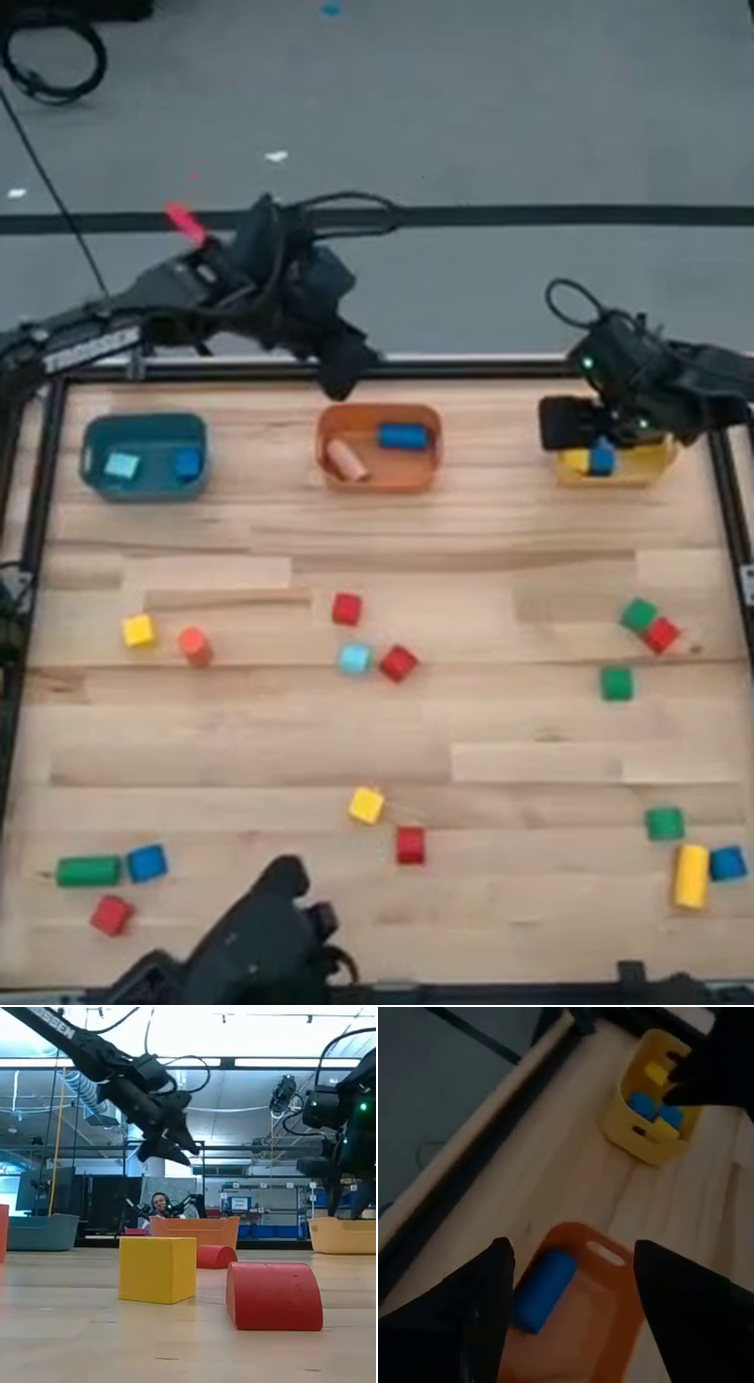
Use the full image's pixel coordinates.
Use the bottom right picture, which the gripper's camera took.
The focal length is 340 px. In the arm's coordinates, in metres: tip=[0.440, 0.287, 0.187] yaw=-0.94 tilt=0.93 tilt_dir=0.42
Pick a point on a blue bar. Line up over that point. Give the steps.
Blue bar: at (545, 1289)
Going straight down, the gripper lands at: (499, 1343)
Error right in the image ≈ 0.028 m
Error up in the image ≈ 0.034 m
Image right, in the arm's axes = (cos(yaw), sin(yaw)) = (cos(-0.94), sin(-0.94)) = (0.590, -0.808)
Image up, in the arm's axes = (-sin(yaw), cos(yaw)) = (0.808, 0.590)
Move = error right × image right + error up × image up = 0.028 × (0.590, -0.808) + 0.034 × (0.808, 0.590) = (0.044, -0.003) m
Goal = tip + move = (0.440, 0.287) + (0.044, -0.003) = (0.484, 0.284) m
Length of the move = √(0.044² + (-0.003)²) = 0.044 m
Lined up before the move (within 0.02 m)? 0.044 ≥ 0.02, so no
